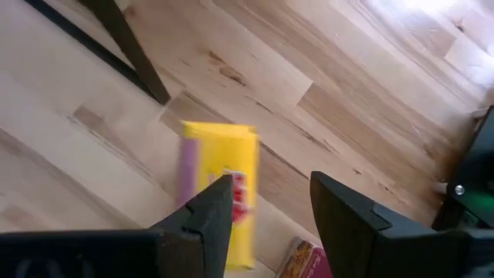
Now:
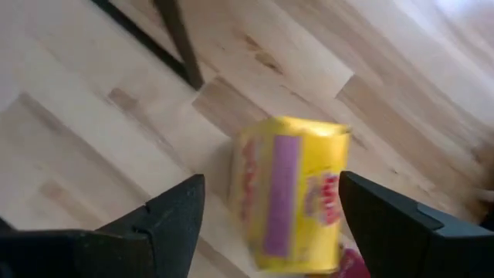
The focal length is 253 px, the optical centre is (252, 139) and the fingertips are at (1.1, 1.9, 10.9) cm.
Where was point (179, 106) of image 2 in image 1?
[146, 122]
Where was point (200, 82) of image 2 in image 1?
[166, 97]
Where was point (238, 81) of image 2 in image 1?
[204, 94]
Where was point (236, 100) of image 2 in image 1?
[203, 113]
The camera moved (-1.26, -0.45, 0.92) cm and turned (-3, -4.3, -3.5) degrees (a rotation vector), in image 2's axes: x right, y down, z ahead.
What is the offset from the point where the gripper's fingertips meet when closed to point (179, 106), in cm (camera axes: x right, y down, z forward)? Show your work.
Match in image 1: (146, 122)
Lens distortion: small
With the camera's turn undone = (146, 122) rotated by (3, 4.3, 3.5) degrees = (169, 104)
Parallax in x = 169 - 179 = -10 px
Pixels from centre = 169 - 252 = -83 px
Depth = (focal length * move right - pixels from centre * move ahead) / parallax = (253 * (-1.26) - (-83) * 0.92) / (-10) = (-318.78 - (-76.36)) / (-10) = -242.42 / (-10) = 24.2 cm
Right of the camera = (x - centre x) * depth / focal length = (179 - 252) * 24.2 / 253 = -7.0 cm
Down from the camera = (y - centre y) * depth / focal length = (106 - 139) * 24.2 / 253 = -3.2 cm
Offset = (right, down, depth) - fingertips = (-7.0, -3.2, 24.2) - (1.1, 1.9, 10.9) = (-8.1, -5.1, 13.3) cm
Between the fingers? no
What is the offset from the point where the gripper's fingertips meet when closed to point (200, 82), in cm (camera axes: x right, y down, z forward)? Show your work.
Match in image 1: (166, 97)
Lens distortion: small
With the camera's turn undone = (166, 97) rotated by (3, 4.3, 3.5) degrees = (189, 80)
Parallax in x = 189 - 200 = -11 px
Pixels from centre = 189 - 252 = -63 px
Depth = (focal length * move right - pixels from centre * move ahead) / parallax = (253 * (-1.26) - (-63) * 0.92) / (-11) = (-318.78 - (-57.96)) / (-11) = -260.82 / (-11) = 23.7 cm
Right of the camera = (x - centre x) * depth / focal length = (200 - 252) * 23.7 / 253 = -4.9 cm
Down from the camera = (y - centre y) * depth / focal length = (82 - 139) * 23.7 / 253 = -5.3 cm
Offset = (right, down, depth) - fingertips = (-4.9, -5.3, 23.7) - (1.1, 1.9, 10.9) = (-6.0, -7.2, 12.8) cm
Between the fingers? no
